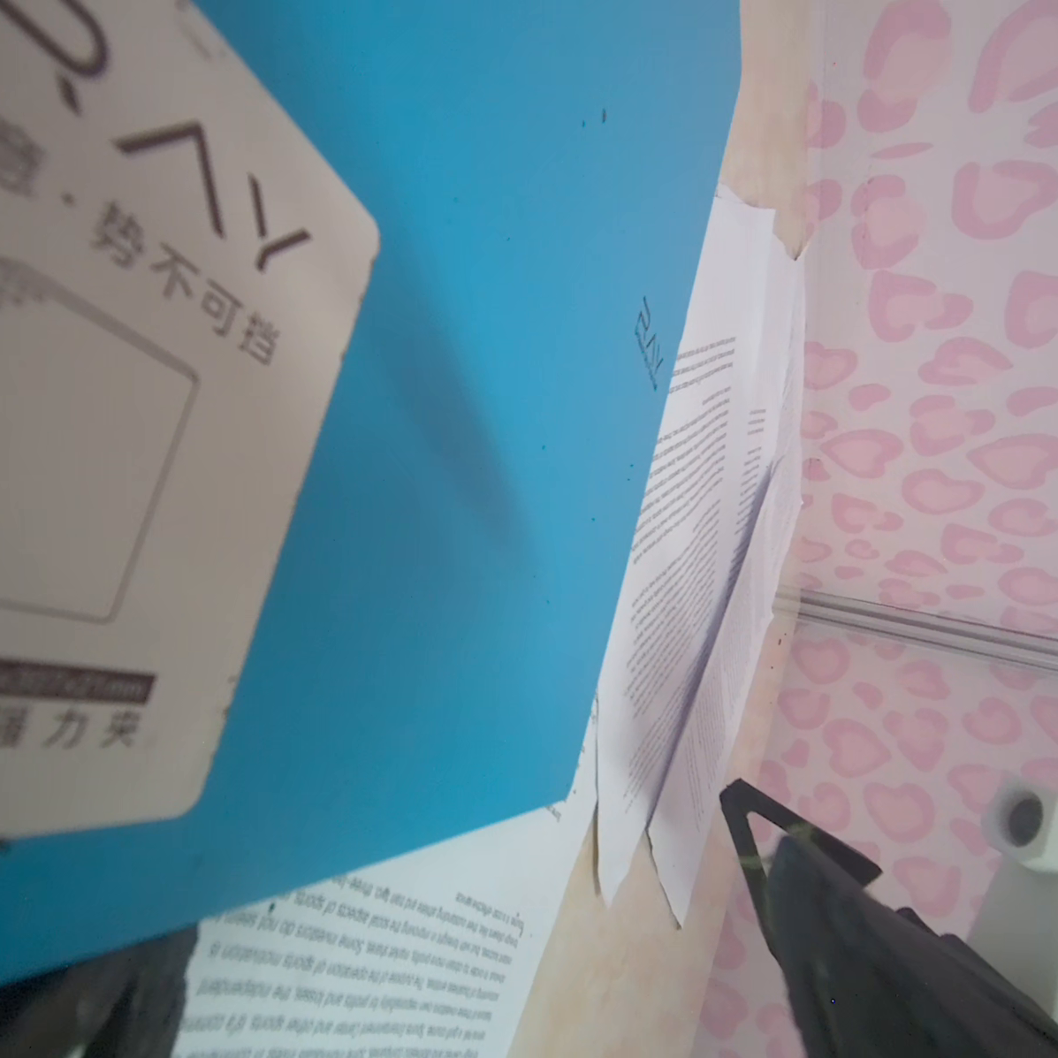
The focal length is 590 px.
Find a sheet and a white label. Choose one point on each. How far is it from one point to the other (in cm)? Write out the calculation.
Sheet: pixel (690, 521), depth ≈ 31.7 cm
White label: pixel (13, 252), depth ≈ 5.3 cm
Offset in the image plane ≈ 15.7 cm
Depth offset = 31.7 − 5.3 = 26.4 cm
Distance = √(offset in the image plane² + depth offset²) = √(15.7² + 26.4²) = 30.7 cm
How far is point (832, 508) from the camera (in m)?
0.73
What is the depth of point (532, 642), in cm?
16.5
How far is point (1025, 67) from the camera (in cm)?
37.8
